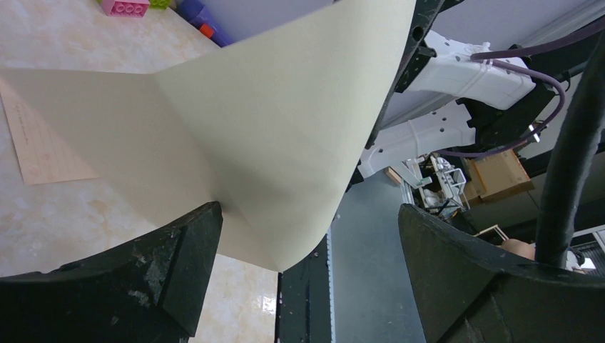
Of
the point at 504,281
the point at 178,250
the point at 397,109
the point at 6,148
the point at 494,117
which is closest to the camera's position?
the point at 504,281

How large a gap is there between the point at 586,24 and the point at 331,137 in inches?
32.58

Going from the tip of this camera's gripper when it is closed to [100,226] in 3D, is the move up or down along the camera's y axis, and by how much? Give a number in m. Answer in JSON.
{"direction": "down", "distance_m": 0.043}

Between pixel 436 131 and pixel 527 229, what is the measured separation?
4462mm

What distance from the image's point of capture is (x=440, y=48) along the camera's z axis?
13.97 inches

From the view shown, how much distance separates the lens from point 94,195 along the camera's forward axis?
0.352 metres

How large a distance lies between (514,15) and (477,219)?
155.69 inches

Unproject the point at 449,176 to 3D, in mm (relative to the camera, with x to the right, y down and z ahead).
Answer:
(1389, 46, 3017)

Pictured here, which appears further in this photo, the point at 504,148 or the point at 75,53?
the point at 504,148

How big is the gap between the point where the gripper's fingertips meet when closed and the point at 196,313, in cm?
6.4

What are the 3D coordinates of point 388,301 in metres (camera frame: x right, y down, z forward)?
(0.184, 0.296, 0.698)

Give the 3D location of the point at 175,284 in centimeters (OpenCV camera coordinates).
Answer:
(-4.3, 3.7, 10.0)

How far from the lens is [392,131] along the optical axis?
529 millimetres

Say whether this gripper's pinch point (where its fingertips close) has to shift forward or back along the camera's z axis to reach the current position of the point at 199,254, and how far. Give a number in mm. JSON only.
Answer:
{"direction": "back", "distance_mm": 28}

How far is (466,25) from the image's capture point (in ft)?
2.214

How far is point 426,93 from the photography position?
2.671 ft

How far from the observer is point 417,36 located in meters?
0.202

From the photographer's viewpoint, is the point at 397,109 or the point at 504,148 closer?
the point at 504,148

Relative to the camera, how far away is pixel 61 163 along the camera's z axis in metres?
0.341

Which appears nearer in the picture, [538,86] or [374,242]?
[538,86]

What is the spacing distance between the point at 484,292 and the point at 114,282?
88 mm

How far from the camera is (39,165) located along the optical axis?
32.5 cm

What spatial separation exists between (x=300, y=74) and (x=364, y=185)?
0.775 m

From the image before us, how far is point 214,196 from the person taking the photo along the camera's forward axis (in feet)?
0.468

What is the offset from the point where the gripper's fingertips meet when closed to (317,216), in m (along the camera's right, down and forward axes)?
(0.005, 0.003, 0.002)

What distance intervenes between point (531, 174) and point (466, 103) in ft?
13.508

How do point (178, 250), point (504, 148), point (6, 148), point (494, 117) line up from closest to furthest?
point (178, 250), point (6, 148), point (494, 117), point (504, 148)
